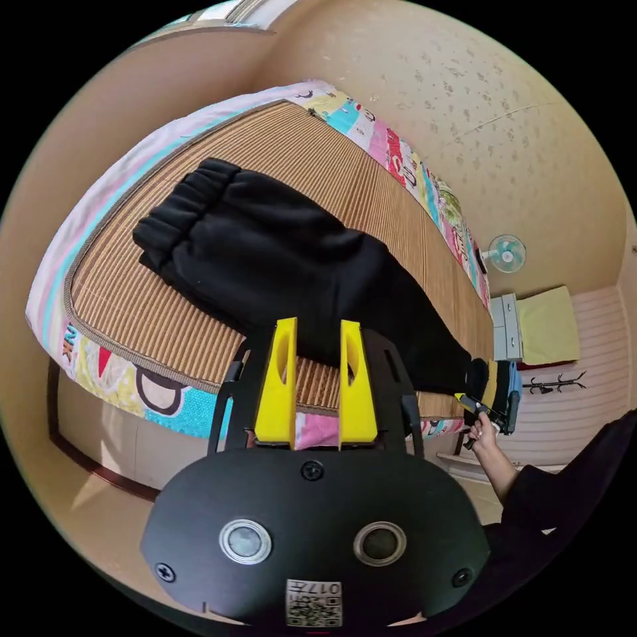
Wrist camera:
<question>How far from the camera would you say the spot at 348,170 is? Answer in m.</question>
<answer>0.428</answer>
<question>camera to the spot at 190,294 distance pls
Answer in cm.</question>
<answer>19.9</answer>
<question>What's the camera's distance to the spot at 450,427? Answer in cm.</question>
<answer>57.5</answer>
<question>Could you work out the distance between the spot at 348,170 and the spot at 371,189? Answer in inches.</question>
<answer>3.7</answer>
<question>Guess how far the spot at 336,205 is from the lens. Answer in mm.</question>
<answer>378</answer>
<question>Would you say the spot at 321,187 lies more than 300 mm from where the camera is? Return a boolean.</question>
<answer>true</answer>
